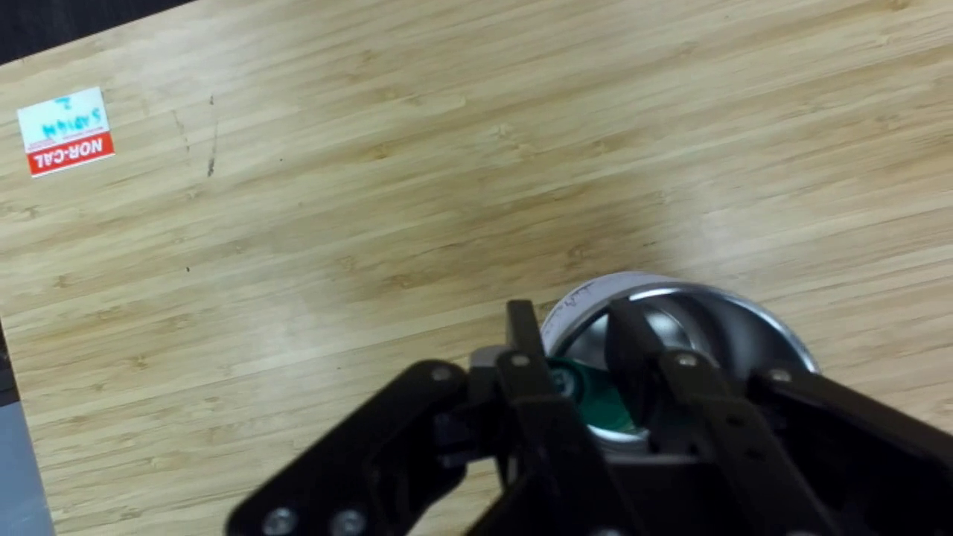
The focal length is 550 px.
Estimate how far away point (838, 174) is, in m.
0.238
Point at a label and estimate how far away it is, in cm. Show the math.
Location: (66, 134)
Endpoints: (56, 98), (75, 166)
Span in pixels = sqrt((75 - 56)^2 + (166 - 98)^2) = 71 px
Actual span ≈ 3.7 cm
Distance = focal length * actual span / span in pixels = 550 * 3.7 / 71 = 28.7 cm
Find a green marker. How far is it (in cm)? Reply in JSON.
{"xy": [603, 405], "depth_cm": 16.2}
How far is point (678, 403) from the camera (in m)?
0.115
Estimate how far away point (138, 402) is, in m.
0.281
